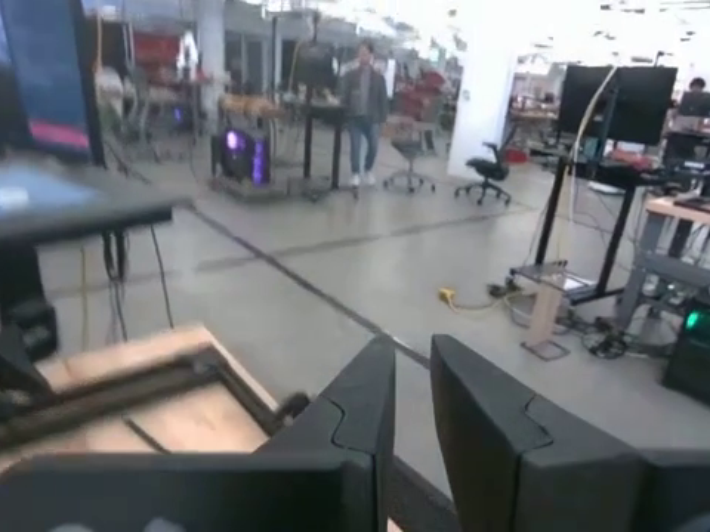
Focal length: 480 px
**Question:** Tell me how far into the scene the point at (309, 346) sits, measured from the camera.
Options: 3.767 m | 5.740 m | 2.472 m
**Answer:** 2.472 m

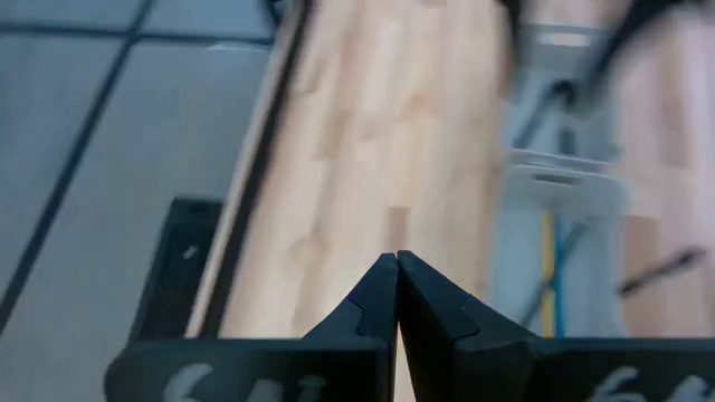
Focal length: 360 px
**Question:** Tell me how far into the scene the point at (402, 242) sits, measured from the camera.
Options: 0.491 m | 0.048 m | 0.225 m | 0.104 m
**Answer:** 0.491 m

